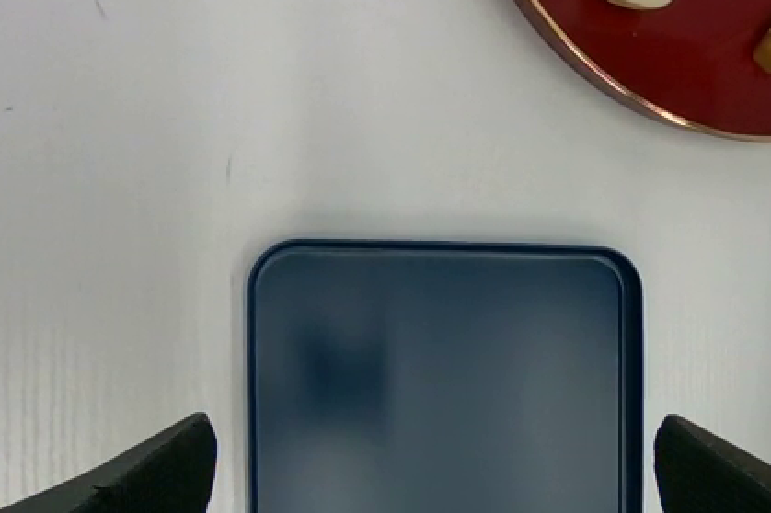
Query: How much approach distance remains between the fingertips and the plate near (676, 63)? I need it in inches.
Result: 10.1 in.
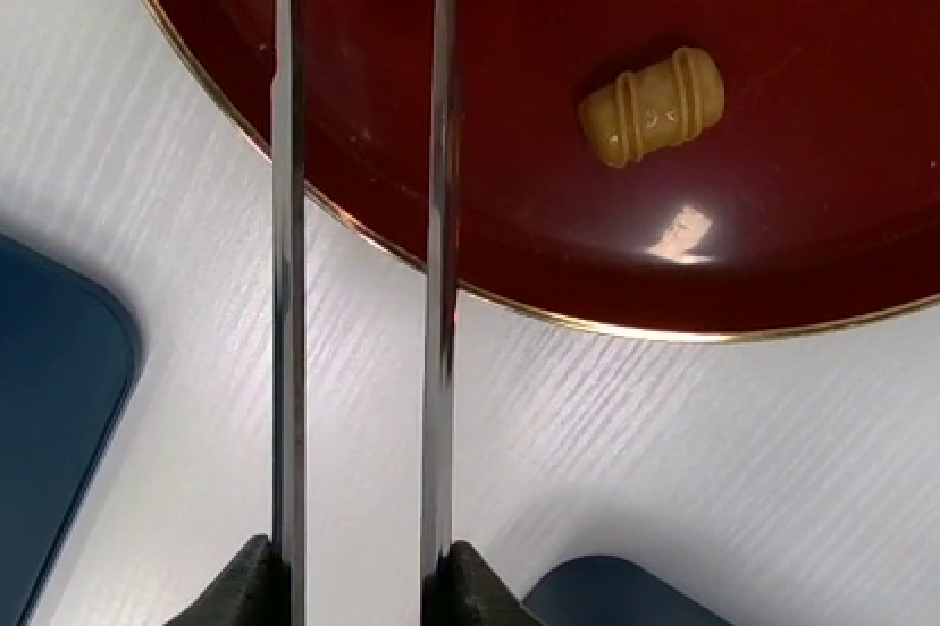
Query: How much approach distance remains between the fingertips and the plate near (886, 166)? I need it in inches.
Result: 4.5 in.
